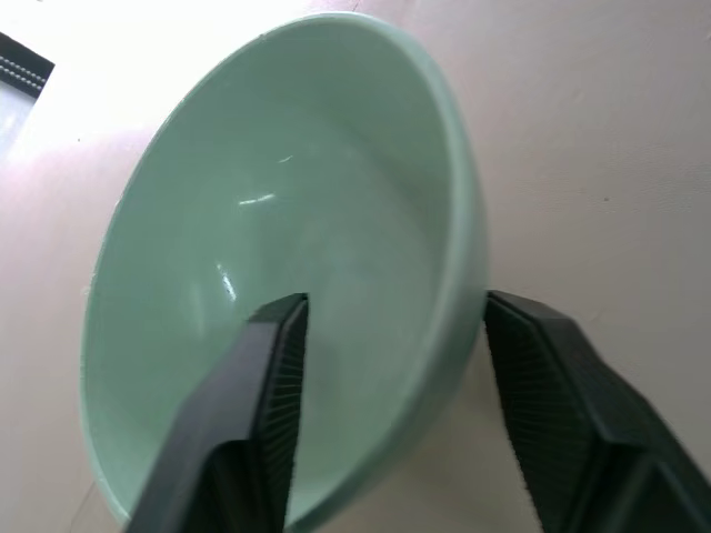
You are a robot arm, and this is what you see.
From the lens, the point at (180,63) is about 0.288 m away.
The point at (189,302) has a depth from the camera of 0.160 m.
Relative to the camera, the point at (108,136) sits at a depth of 0.328 m.
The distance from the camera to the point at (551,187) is 0.121 m.
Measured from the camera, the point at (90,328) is 0.147 m away.
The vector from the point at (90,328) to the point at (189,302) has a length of 0.033 m.
